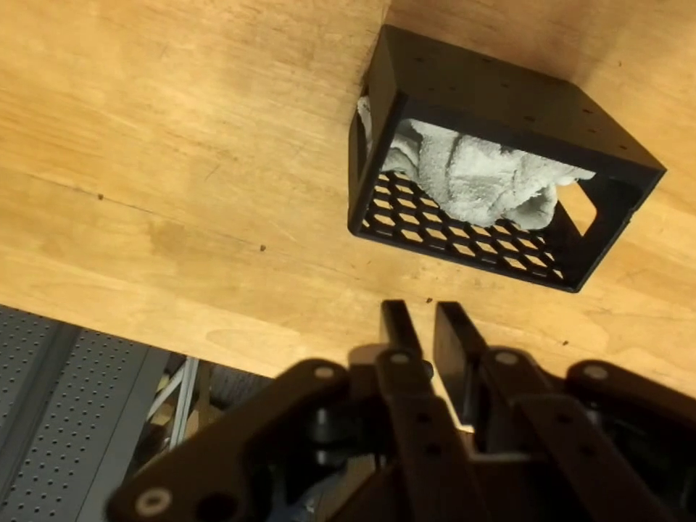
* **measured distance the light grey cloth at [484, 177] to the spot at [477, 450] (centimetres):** 20.3
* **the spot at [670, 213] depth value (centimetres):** 42.2
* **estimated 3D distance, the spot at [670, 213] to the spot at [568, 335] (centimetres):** 13.7
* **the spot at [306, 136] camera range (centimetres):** 38.7
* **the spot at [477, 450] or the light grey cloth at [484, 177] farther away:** light grey cloth at [484, 177]
